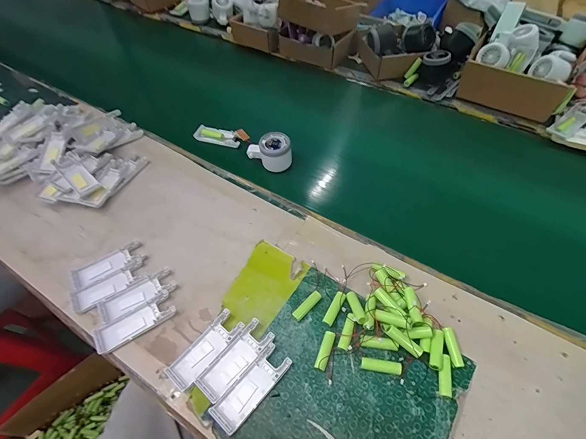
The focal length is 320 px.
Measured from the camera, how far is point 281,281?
1.538 ft

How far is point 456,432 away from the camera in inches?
13.55

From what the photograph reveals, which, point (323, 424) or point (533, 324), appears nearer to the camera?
point (323, 424)

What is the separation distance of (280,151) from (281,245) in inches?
7.48

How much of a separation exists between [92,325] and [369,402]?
1.273 feet

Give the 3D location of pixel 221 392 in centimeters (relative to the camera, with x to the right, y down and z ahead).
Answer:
(-8.7, 21.3, 38.3)

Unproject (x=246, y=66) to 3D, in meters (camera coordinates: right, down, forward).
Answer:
(-0.152, -0.509, 1.097)

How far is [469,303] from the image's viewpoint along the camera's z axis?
0.429 metres

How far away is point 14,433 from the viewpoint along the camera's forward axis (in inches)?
33.20

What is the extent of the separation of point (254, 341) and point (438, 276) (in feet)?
0.924

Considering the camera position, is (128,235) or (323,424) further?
(128,235)

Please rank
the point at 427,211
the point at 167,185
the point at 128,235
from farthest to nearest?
the point at 427,211
the point at 167,185
the point at 128,235

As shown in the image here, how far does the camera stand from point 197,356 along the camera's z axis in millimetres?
412

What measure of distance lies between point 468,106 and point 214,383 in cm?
72.4

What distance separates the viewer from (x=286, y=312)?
0.444 meters

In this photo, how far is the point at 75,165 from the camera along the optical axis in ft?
2.011

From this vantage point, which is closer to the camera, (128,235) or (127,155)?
(128,235)

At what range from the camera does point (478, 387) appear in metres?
0.368

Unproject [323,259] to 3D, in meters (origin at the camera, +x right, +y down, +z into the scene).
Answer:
(0.048, 0.062, 0.484)

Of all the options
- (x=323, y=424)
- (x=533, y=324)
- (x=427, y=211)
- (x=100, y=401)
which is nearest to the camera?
(x=323, y=424)

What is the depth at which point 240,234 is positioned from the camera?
0.530 meters

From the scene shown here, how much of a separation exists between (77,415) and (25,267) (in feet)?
2.275

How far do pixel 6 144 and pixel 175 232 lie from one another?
1.365 feet
